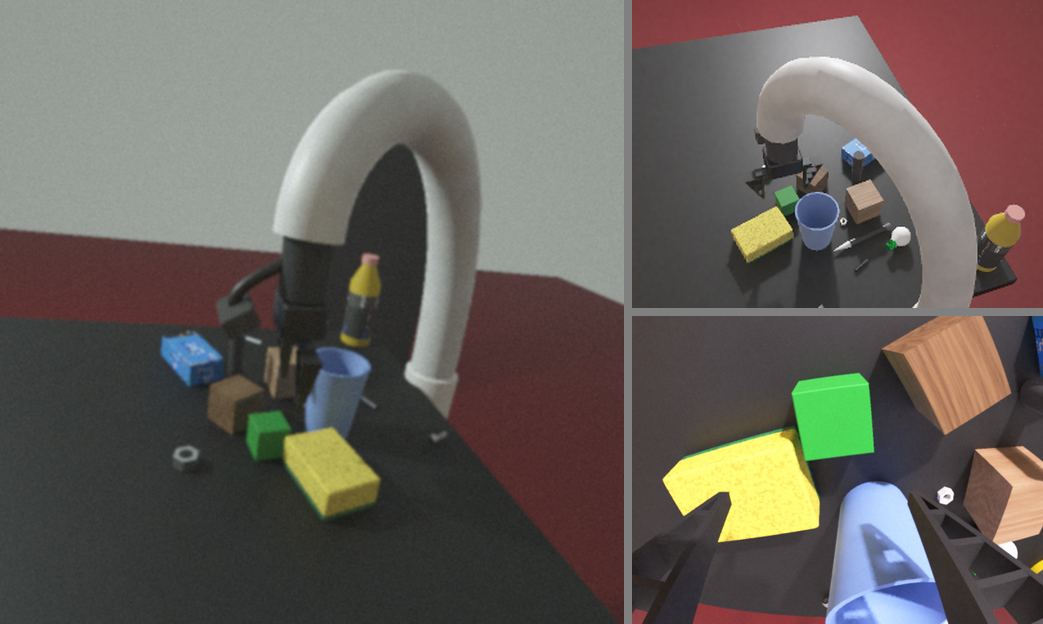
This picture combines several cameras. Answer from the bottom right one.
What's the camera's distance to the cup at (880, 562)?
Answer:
0.121 m
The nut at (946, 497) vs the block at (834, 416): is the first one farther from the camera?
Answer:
Yes
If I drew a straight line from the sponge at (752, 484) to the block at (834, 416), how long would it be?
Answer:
0.069 m
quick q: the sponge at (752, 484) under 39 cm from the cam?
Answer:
Yes
